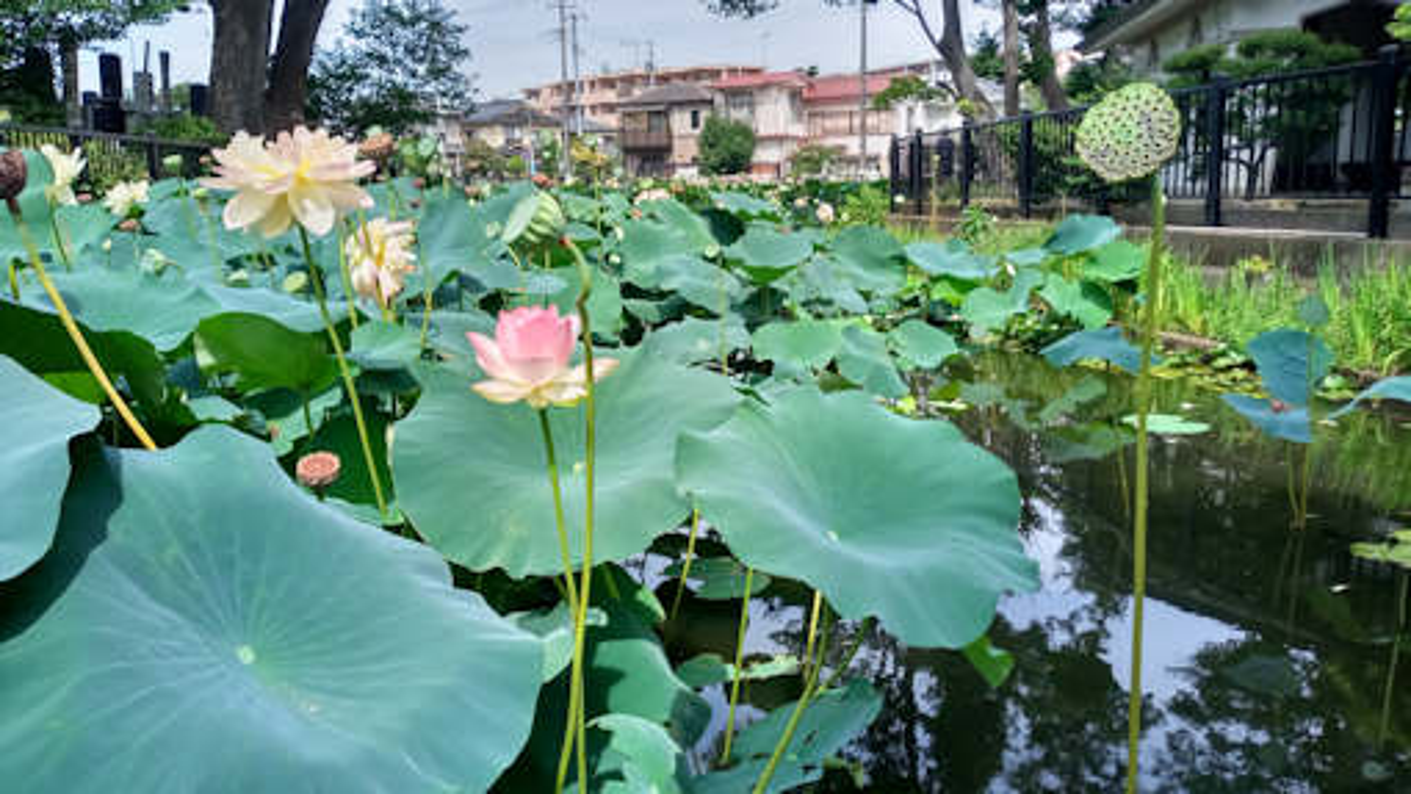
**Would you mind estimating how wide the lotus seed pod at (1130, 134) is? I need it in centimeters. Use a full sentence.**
The physical width of the lotus seed pod at (1130, 134) comes out to 9.2 cm.

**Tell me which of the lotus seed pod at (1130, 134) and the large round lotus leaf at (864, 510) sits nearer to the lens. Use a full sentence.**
Of the lotus seed pod at (1130, 134) and the large round lotus leaf at (864, 510), nearest the camera position is the lotus seed pod.

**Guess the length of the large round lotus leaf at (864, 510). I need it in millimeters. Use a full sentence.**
End to end, the large round lotus leaf at (864, 510) spans about 441 mm.

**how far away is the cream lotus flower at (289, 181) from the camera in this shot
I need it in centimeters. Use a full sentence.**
Looking through the camera, the cream lotus flower at (289, 181) is about 134.1 cm away.

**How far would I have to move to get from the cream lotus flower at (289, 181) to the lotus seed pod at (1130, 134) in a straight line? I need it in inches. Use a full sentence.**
The 3D distance between the cream lotus flower at (289, 181) and the lotus seed pod at (1130, 134) comes to 35.0 in.

